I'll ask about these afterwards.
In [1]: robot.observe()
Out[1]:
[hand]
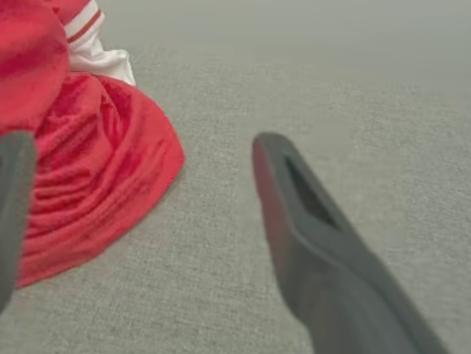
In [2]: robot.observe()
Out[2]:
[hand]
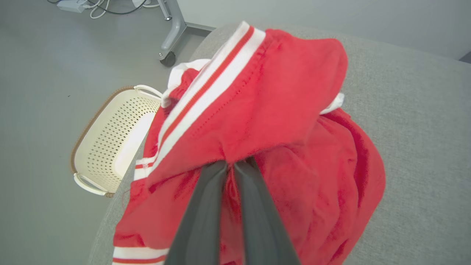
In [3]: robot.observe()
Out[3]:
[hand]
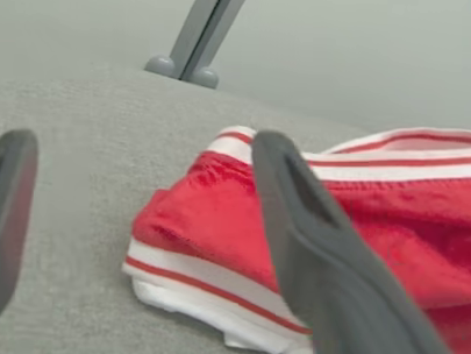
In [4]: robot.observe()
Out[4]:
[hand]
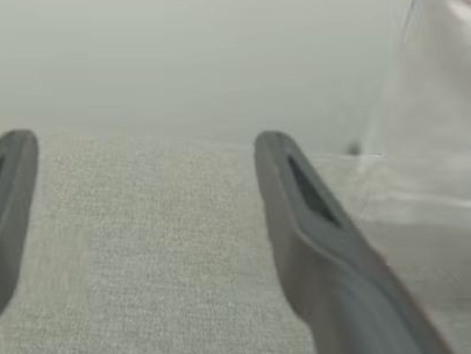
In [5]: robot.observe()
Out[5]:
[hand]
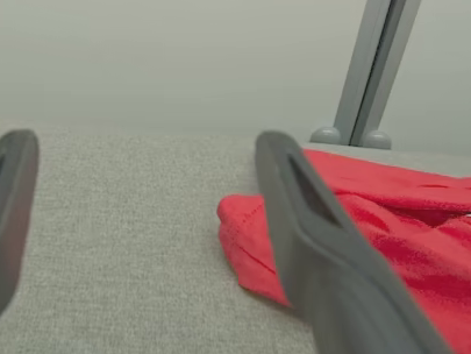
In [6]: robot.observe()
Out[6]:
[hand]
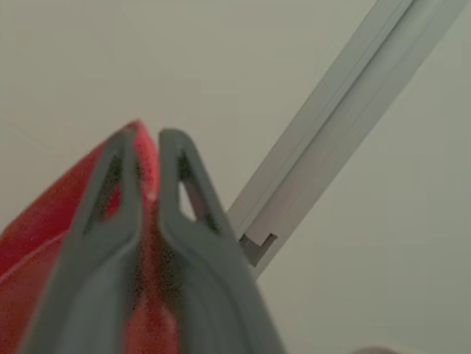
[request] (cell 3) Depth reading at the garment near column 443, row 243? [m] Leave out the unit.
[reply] 0.268
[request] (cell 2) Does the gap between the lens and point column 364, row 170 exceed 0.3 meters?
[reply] nope
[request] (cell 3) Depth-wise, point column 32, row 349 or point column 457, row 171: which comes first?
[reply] point column 32, row 349
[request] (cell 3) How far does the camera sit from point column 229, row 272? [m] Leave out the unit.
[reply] 0.269
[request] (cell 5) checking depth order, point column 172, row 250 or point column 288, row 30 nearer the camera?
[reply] point column 172, row 250
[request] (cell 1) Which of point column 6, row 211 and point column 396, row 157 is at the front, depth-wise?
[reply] point column 6, row 211
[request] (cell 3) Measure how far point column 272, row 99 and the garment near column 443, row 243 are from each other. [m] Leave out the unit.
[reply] 0.617
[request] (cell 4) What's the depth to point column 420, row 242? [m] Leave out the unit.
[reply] 0.376
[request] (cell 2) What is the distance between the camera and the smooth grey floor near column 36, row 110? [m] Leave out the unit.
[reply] 0.787
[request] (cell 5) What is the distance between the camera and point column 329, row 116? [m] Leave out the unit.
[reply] 0.788
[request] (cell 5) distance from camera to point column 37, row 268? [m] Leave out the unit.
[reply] 0.293
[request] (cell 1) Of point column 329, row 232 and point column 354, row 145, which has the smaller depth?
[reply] point column 329, row 232
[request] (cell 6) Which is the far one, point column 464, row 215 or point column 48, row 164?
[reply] point column 464, row 215
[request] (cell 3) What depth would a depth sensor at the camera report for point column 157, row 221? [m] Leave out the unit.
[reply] 0.256
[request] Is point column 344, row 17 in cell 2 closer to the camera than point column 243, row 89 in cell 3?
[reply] yep
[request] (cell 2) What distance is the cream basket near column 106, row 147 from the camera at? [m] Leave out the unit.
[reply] 0.576
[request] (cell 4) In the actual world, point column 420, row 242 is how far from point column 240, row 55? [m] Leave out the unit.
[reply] 0.412
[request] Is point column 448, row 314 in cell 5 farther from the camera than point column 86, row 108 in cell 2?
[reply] nope
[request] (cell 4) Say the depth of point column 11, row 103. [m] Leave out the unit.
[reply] 0.744
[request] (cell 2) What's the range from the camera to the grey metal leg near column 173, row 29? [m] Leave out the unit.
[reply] 0.737
